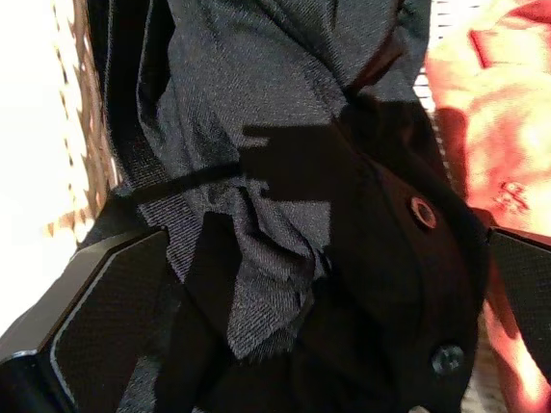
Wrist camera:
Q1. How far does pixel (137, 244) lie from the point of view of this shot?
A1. 9 cm.

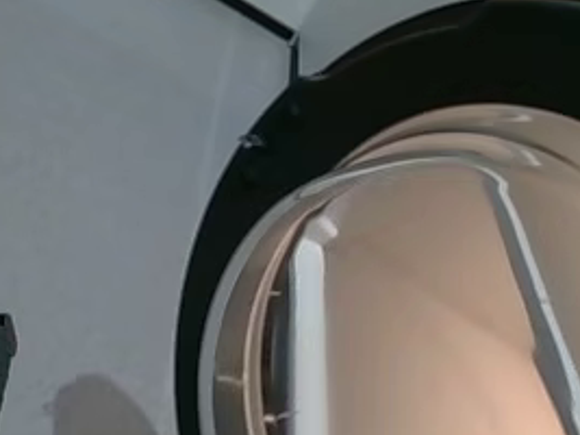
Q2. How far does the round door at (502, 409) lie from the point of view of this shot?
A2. 38 cm.

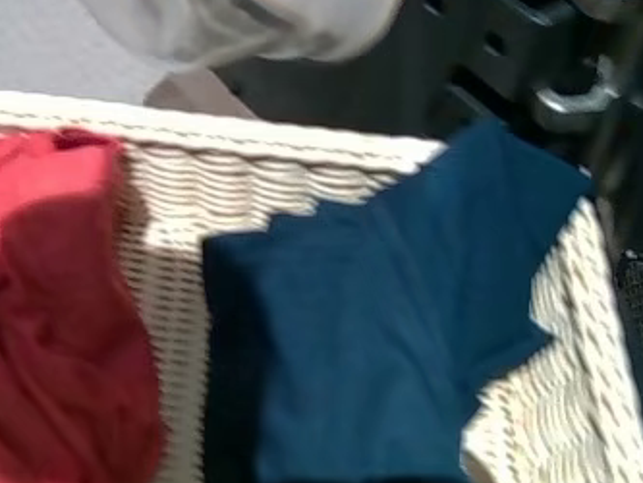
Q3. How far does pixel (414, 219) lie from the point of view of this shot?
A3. 29 cm.

